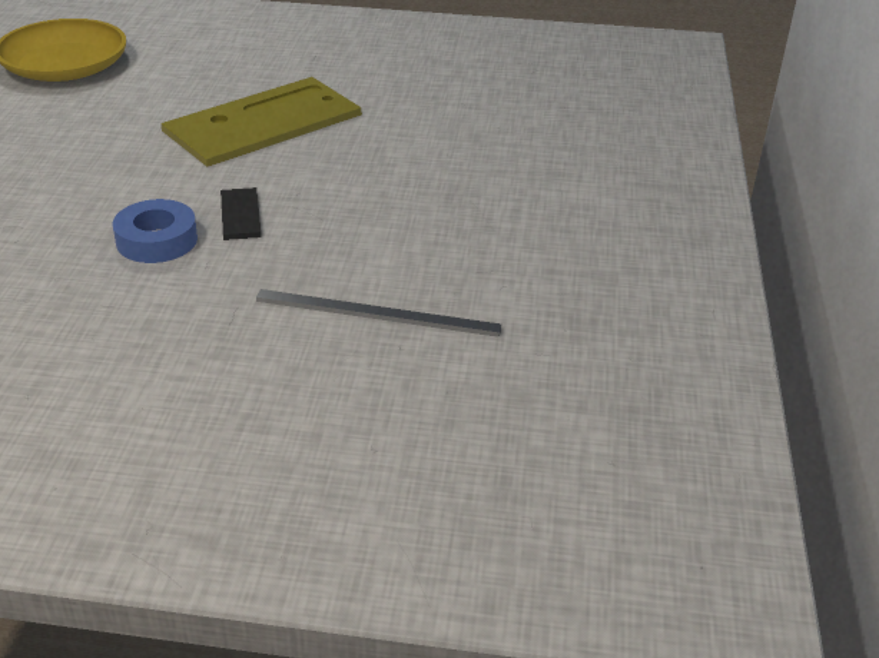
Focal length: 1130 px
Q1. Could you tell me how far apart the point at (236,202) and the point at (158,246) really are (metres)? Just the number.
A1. 0.095

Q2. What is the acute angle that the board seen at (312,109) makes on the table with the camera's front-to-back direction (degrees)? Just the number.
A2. 50

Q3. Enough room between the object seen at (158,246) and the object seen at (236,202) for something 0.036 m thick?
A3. No.

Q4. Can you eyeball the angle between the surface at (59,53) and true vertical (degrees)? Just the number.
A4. 90

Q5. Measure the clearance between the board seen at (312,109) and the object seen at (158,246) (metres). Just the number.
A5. 0.088

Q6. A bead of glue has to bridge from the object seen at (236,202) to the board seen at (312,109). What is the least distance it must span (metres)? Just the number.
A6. 0.051

